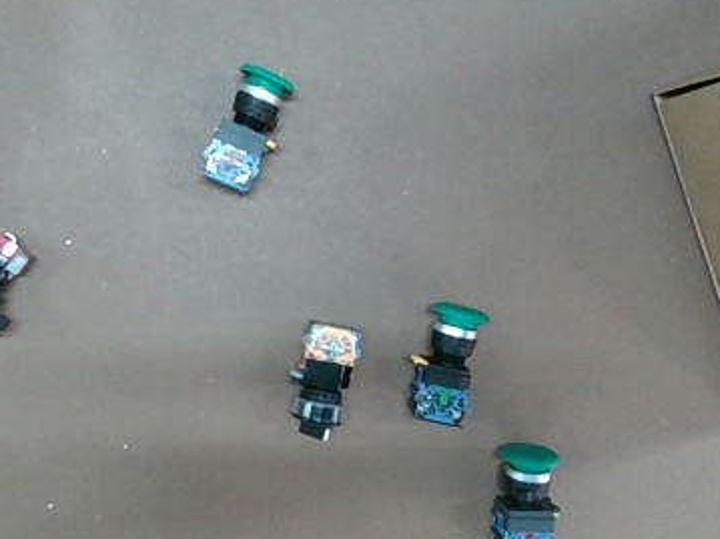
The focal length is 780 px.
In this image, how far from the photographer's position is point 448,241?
1.769 feet

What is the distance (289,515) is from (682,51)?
16.28 inches

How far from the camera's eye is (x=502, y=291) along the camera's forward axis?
546 mm

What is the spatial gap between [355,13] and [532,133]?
14.3 cm

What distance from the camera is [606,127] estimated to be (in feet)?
1.81

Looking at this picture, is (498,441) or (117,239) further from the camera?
(498,441)

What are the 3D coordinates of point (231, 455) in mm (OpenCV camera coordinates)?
(-89, 129, 524)

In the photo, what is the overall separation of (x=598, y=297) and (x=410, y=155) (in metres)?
0.16

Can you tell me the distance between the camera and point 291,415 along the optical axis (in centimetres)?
52.9

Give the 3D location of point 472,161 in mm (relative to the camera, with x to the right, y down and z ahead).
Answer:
(74, -73, 539)

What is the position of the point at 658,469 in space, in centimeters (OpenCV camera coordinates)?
(20.6, 14.0, 56.5)

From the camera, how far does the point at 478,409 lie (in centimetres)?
54.6

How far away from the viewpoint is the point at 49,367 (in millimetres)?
504

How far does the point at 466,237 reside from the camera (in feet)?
1.77

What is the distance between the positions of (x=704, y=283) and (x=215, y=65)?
0.36 metres

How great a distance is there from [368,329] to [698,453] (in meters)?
0.25

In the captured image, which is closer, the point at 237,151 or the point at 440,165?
the point at 237,151

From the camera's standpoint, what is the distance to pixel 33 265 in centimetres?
50.0

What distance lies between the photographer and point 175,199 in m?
0.51

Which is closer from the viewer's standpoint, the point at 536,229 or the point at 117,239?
the point at 117,239

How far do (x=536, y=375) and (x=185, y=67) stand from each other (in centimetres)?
31.7
